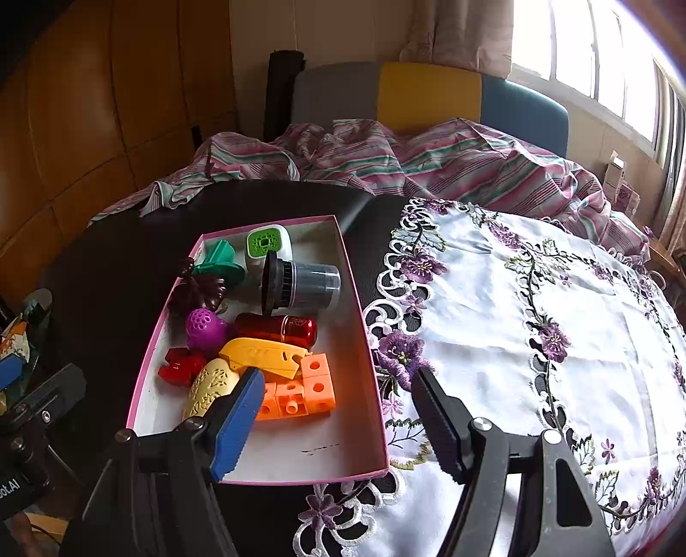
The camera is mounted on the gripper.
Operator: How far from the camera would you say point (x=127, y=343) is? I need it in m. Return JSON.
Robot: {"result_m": 0.237}
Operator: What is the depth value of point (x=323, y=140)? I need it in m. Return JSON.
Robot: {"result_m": 0.697}
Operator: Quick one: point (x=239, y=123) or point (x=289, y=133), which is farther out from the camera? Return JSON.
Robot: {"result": "point (x=239, y=123)"}
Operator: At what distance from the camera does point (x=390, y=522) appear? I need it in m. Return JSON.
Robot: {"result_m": 0.123}
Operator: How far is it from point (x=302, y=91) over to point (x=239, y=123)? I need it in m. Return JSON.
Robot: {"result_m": 0.604}
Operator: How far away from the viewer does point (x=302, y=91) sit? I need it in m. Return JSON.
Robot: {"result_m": 0.845}
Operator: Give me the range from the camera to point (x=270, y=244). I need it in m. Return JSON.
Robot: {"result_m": 0.268}
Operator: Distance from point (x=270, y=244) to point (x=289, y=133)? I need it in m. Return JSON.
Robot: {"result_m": 0.930}
